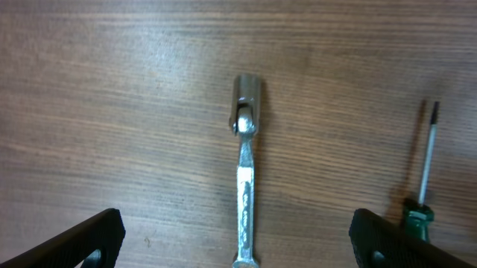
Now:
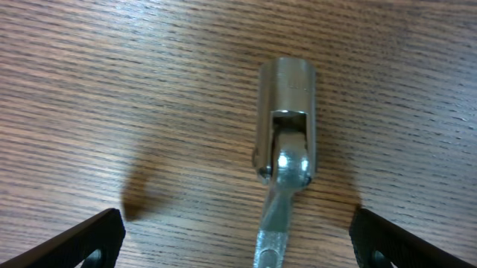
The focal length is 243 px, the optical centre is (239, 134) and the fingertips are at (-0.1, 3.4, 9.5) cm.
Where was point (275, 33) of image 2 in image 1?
[241, 64]
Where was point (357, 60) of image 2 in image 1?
[285, 75]
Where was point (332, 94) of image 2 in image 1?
[274, 93]
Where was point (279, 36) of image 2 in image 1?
[243, 65]
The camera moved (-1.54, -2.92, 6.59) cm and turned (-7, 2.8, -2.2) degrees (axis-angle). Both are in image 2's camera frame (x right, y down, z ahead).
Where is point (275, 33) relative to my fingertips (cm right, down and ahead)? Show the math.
Same point in image 1: (241, 64)
Lens distortion: small
With the camera's turn undone = (241, 64) rotated by (7, -2.8, 2.2) degrees = (232, 30)
Parallax in x = 232 − 275 = -43 px
Pixels from centre = 232 − 239 = -7 px
Depth = (focal length × move right − pixels from centre × move ahead) ÷ parallax = (243 × (-1.54) − (-7) × 6.59) ÷ (-43) = (-374.22 − (-46.13)) ÷ (-43) = -328.09 ÷ (-43) = 7.6 cm
Right of the camera = (x − centre x) × depth ÷ focal length = (275 − 239) × 7.6 ÷ 243 = 1.1 cm
Down from the camera = (y − centre y) × depth ÷ focal length = (33 − 134) × 7.6 ÷ 243 = -3.2 cm
Offset = (right, down, depth) − fingertips = (1.1, -3.2, 7.6) − (-0.1, 3.4, 9.5) = (1.2, -6.6, -1.9) cm
If I closed now, would that point be between the fingertips? no
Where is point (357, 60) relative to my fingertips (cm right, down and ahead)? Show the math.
Same point in image 1: (285, 75)
Lens distortion: small
With the camera's turn undone = (285, 75) rotated by (7, -2.8, 2.2) degrees = (277, 45)
Parallax in x = 277 − 357 = -80 px
Pixels from centre = 277 − 239 = 38 px
Depth = (focal length × move right − pixels from centre × move ahead) ÷ parallax = (243 × (-1.54) − 38 × 6.59) ÷ (-80) = (-374.22 − 250.42) ÷ (-80) = -624.64 ÷ (-80) = 7.8 cm
Right of the camera = (x − centre x) × depth ÷ focal length = (357 − 239) × 7.8 ÷ 243 = 3.8 cm
Down from the camera = (y − centre y) × depth ÷ focal length = (60 − 134) × 7.8 ÷ 243 = -2.4 cm
Offset = (right, down, depth) − fingertips = (3.8, -2.4, 7.8) − (-0.1, 3.4, 9.5) = (3.9, -5.8, -1.7) cm
If I closed now, would that point be between the fingertips? no
